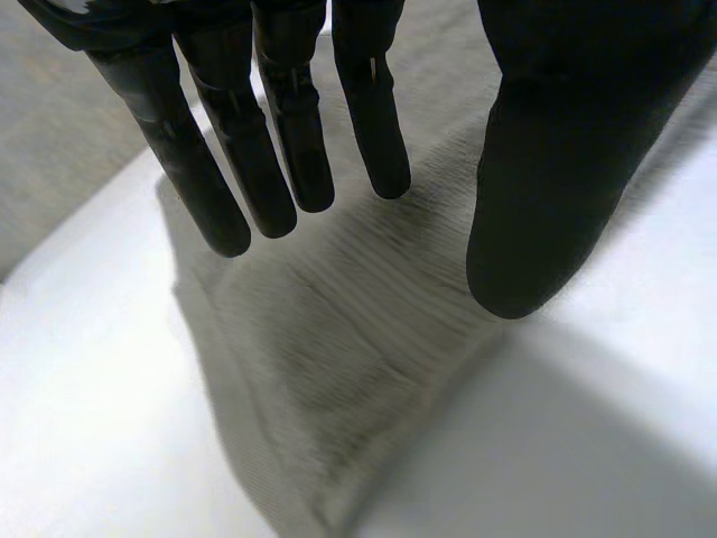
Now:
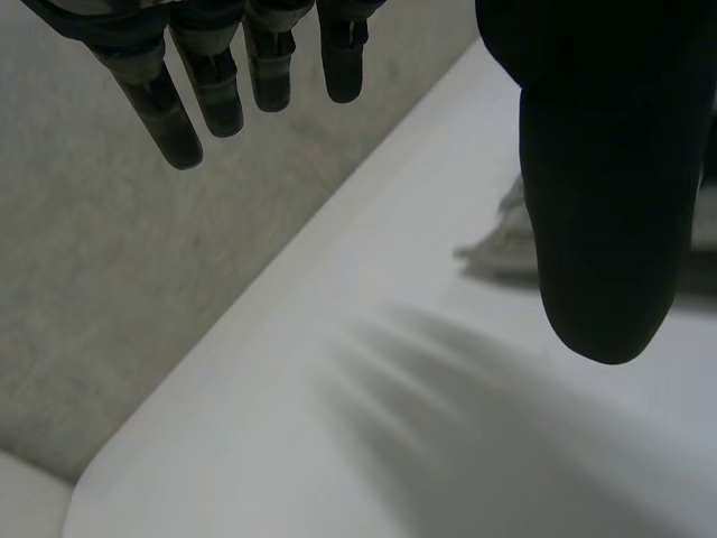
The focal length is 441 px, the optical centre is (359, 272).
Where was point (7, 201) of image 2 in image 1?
out of view
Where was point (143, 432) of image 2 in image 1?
[74, 232]
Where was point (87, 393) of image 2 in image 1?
[13, 196]
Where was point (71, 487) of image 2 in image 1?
[0, 282]
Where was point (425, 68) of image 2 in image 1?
out of view
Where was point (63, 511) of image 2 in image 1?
out of view
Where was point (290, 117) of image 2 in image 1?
out of view
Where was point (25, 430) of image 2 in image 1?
out of view
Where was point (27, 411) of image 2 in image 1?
out of view
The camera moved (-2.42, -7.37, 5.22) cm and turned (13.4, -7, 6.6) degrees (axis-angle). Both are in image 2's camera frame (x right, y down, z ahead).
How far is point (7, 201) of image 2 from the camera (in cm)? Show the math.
Match in image 1: out of view, so can't triangulate
Depth by eye: about 52.7 cm
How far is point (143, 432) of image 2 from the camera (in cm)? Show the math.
Match in image 1: (74, 232)
Lens distortion: small
Corrected for the turn = (74, 232) rotated by (-13.4, 7, -6.6) degrees = (145, 363)
Parallax in y = 363 - 432 = -69 px
Pixels from centre = 363 - 272 = 91 px
Depth = (focal length * move down - pixels from centre * move ahead) / parallax = (441 * (-7.37) - 91 * 5.22) / (-69) = (-3250.17 - 475.02) / (-69) = -3725.19 / (-69) = 54.0 cm
